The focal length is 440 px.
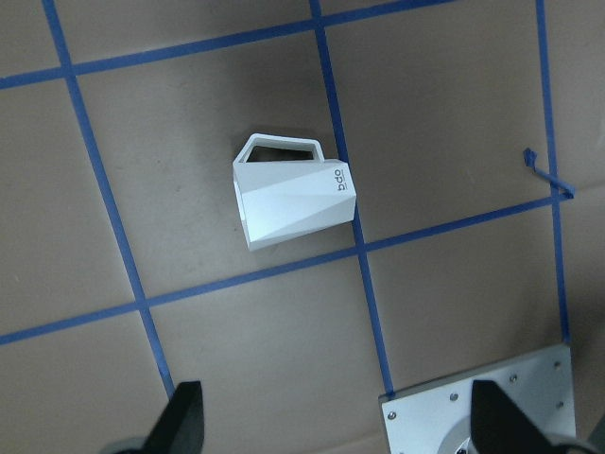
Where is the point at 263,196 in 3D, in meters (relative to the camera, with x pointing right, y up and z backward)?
(-0.038, 0.026, -0.379)

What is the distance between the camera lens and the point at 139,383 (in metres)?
0.474

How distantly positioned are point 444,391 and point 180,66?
472mm

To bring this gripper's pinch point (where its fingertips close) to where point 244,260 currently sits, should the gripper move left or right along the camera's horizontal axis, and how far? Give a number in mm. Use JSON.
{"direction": "left", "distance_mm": 78}

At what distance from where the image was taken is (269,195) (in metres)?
0.381

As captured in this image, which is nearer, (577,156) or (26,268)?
(26,268)

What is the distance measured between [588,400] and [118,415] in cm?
59.6

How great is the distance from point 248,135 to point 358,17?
0.160 meters

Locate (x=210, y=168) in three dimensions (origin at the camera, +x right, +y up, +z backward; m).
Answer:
(-0.097, 0.058, -0.439)

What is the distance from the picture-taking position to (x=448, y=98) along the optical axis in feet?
1.529

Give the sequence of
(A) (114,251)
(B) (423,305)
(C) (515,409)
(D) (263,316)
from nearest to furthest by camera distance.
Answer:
(C) (515,409)
(A) (114,251)
(D) (263,316)
(B) (423,305)

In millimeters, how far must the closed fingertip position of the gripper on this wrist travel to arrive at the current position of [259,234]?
238

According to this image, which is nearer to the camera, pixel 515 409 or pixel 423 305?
pixel 515 409

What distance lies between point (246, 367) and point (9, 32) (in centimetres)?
39.8

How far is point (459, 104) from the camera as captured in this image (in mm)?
470

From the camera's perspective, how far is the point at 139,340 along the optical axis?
0.464 meters

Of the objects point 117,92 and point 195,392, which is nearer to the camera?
point 195,392

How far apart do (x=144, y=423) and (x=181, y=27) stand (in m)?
0.416

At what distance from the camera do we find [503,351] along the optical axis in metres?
0.545

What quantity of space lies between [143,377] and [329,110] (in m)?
0.348

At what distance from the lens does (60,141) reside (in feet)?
1.348

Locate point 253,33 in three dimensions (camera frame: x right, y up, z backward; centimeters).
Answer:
(-5.1, 18.5, -42.0)

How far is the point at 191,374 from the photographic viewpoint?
0.481 m

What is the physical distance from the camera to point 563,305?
54.6cm

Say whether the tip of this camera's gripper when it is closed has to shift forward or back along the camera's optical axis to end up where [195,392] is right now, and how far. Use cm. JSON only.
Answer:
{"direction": "back", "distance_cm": 2.5}

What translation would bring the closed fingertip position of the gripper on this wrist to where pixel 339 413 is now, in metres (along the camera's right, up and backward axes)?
(0.028, -0.166, -0.363)

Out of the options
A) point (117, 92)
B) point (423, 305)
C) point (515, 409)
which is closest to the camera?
point (515, 409)
